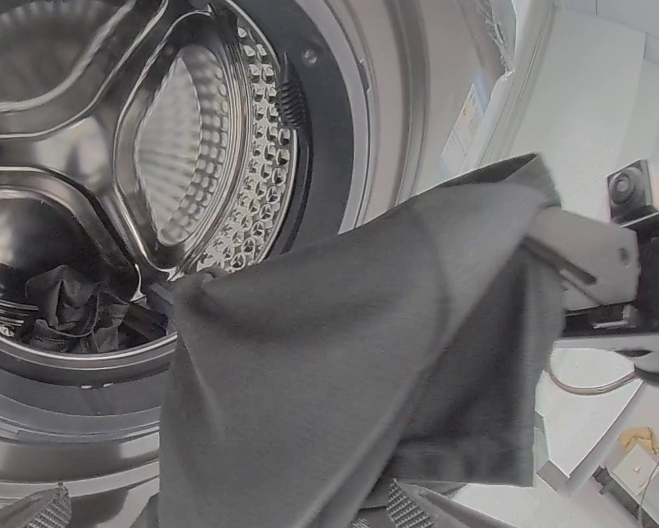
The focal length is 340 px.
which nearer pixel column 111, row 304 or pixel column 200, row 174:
pixel column 111, row 304
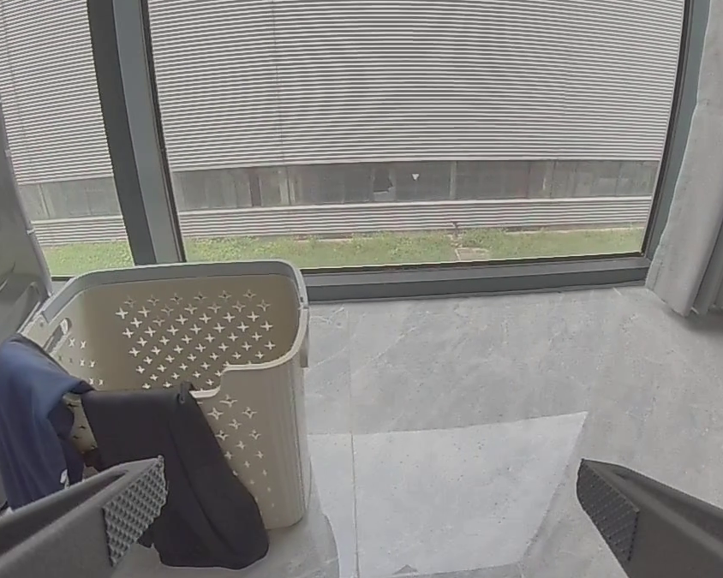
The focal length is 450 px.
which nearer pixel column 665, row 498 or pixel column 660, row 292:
pixel column 665, row 498
